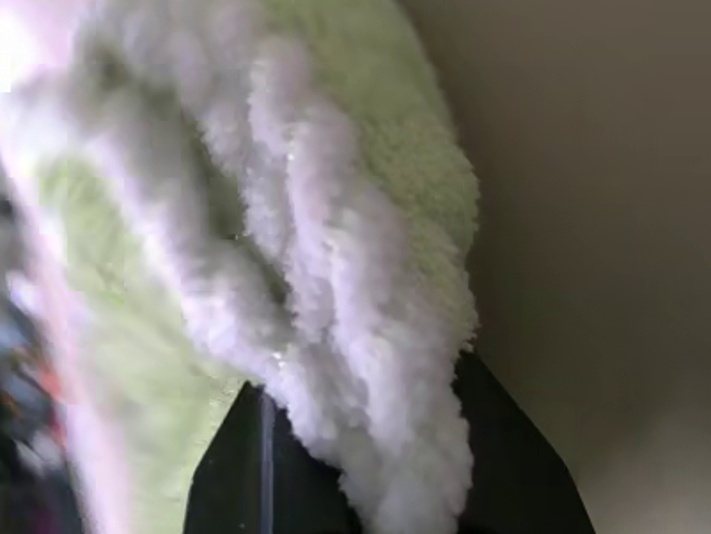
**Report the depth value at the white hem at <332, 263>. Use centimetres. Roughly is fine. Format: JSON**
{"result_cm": 6}

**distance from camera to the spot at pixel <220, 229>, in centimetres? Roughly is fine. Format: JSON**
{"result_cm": 7}

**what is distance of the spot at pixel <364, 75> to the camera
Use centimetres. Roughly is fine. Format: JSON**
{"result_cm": 7}

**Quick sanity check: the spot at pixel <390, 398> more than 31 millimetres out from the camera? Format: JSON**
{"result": true}

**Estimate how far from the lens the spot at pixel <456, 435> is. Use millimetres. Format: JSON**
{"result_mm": 62}

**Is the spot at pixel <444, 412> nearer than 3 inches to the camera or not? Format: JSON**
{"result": true}

